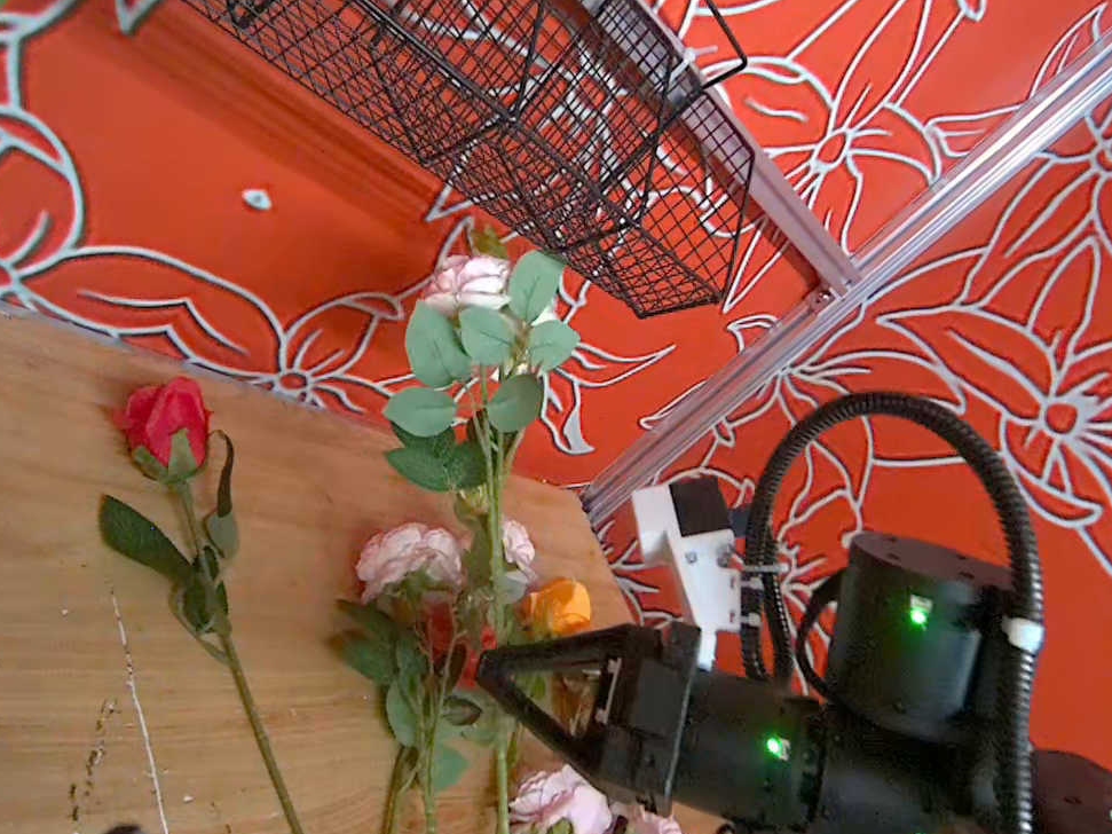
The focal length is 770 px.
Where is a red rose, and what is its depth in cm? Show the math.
Location: (162, 416)
Opposite edges: (151, 387), (184, 477)
Size in pixels = √((184 - 151)² + (477 - 387)²) = 96 px
Physical size ≈ 5.7 cm
Distance from the camera = focal length · physical size / size in pixels = 770 · 5.7 / 96 = 45.7 cm
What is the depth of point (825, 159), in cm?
72.4
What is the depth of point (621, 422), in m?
0.925
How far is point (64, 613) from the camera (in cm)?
40.5
